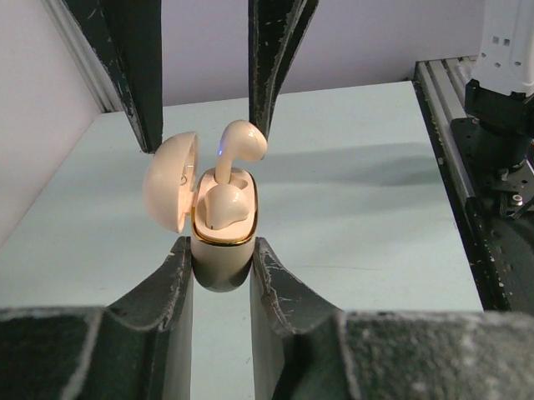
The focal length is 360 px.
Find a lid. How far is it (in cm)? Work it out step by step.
Pixel: (170, 174)
Opposite edges: (144, 178), (193, 182)
Span in the image = √((193 - 144)² + (182 - 178)²) = 49 px
Actual span ≈ 1.6 cm
Distance = focal length · actual span / span in the image = 360 · 1.6 / 49 = 11.8 cm
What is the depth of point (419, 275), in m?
0.42
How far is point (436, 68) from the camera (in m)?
0.69
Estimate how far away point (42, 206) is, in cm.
67.0
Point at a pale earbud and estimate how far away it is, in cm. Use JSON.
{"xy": [242, 143], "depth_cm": 13.8}
